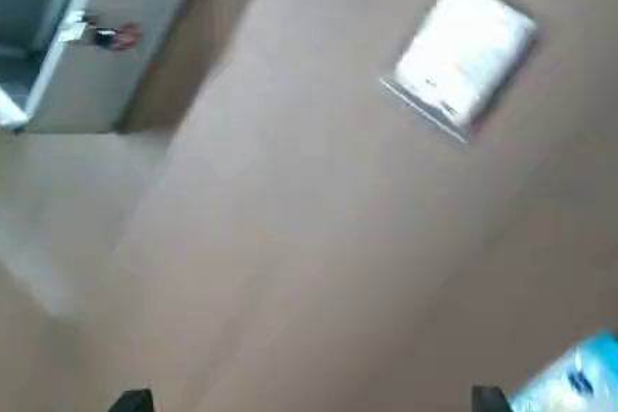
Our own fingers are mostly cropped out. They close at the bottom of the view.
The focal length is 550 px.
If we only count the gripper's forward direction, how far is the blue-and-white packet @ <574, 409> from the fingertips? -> 28.3 centimetres
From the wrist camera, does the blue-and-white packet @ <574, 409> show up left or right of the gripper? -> right
